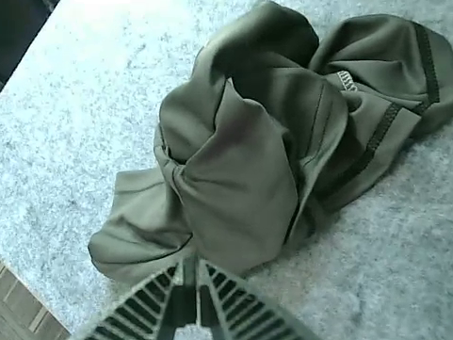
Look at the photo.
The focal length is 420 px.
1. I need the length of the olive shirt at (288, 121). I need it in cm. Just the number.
25.4
